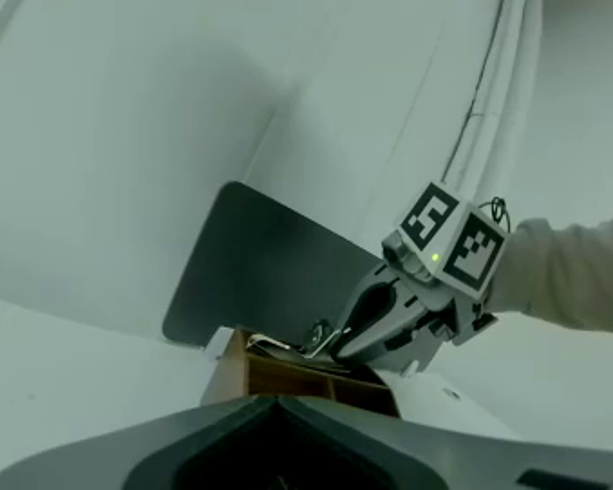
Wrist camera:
[request] Is the surface at 467,138 nearer the camera than the surface at 290,264, or is it the reverse? Reply in plain English.
[reply] Comparing how far the surface at 467,138 and the surface at 290,264 are from the camera, the nearer is the surface at 290,264.
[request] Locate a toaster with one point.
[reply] No toaster in view, so I can't say.
[request] Locate any box and estimate the distance from the camera (inches).
[reply] 292,376, 10 inches
